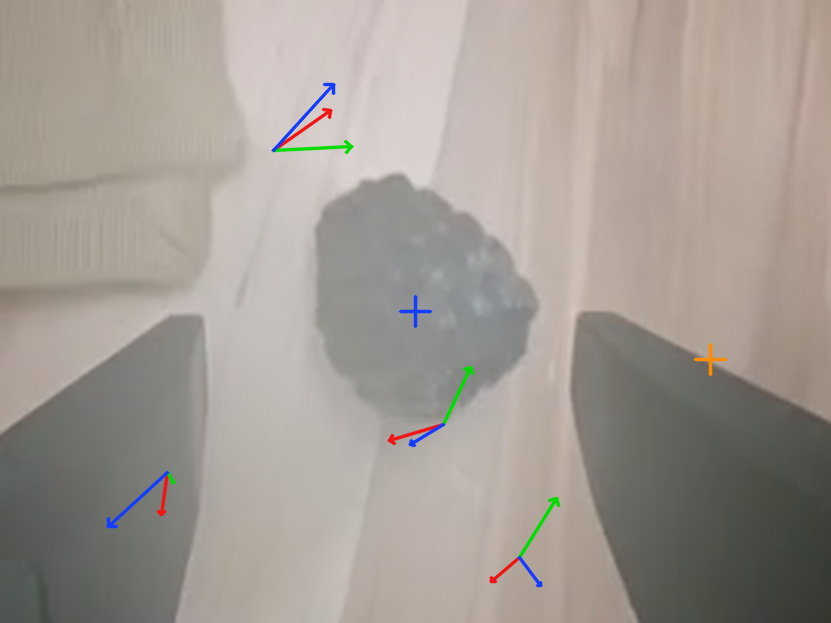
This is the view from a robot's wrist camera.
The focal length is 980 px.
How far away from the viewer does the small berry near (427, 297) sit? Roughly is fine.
10 centimetres
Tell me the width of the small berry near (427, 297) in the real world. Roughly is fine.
3 centimetres
